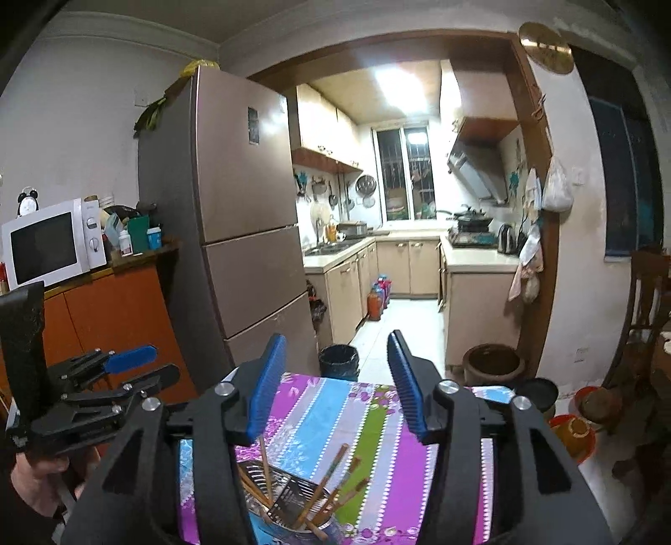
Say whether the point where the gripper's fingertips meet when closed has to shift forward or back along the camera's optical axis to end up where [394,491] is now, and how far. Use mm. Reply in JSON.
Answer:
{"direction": "forward", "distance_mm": 175}

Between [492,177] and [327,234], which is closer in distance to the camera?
[492,177]

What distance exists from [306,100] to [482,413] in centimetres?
227.7

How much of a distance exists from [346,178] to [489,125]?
2291 mm

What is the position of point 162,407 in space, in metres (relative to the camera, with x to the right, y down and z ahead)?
(-0.063, 0.047, 0.068)

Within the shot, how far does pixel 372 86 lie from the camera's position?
6.333 ft

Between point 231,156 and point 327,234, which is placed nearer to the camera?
point 231,156

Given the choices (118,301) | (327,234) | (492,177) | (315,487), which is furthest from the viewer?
(327,234)

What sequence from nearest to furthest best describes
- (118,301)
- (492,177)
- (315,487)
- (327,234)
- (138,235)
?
1. (315,487)
2. (118,301)
3. (138,235)
4. (492,177)
5. (327,234)

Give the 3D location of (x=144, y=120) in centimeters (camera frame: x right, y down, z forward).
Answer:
(-94.2, -76.8, 81.1)

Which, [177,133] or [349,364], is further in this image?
[349,364]

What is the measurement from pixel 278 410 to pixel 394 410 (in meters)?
0.268

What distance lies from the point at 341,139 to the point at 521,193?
187.3 cm

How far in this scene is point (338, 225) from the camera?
296.2 centimetres

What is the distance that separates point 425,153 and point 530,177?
2339 millimetres

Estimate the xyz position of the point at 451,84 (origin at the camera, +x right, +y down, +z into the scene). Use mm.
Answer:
(766, -1293, 1229)

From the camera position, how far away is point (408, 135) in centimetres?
298.9

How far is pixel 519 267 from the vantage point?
1131 mm

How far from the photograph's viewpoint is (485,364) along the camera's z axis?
1320 mm

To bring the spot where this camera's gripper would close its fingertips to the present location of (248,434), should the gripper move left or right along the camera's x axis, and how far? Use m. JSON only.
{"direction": "left", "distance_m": 0.028}

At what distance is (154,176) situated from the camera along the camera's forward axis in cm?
86.6

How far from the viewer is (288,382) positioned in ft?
2.109

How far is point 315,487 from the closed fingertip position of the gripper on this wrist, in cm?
23.8

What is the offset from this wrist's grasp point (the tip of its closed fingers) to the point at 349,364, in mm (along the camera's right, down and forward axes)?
(80, 497, 1393)

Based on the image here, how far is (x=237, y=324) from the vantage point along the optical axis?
894 millimetres

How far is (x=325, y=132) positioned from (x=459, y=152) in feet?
3.944

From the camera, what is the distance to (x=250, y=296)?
0.961 m
